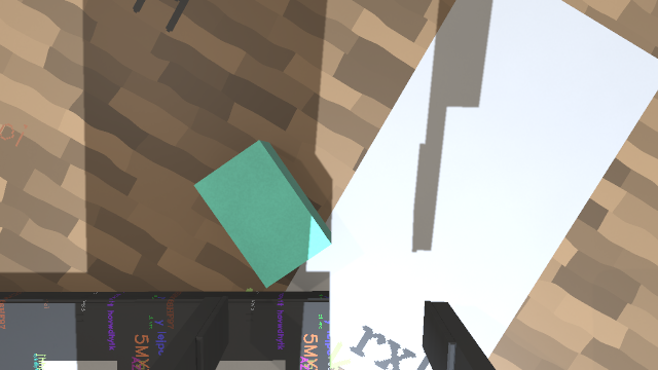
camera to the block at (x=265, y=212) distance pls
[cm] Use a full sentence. The range from the camera to the block at (x=265, y=212) is 13.5 centimetres.
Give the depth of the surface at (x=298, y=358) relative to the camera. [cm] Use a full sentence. From the viewpoint of this photo, the surface at (x=298, y=358) is 15.1 centimetres away.
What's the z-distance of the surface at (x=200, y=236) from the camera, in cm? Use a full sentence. The distance from the camera to the surface at (x=200, y=236) is 15.8 centimetres.
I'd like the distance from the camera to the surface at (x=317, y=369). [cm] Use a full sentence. In camera coordinates, the surface at (x=317, y=369) has a depth of 15.1 centimetres.
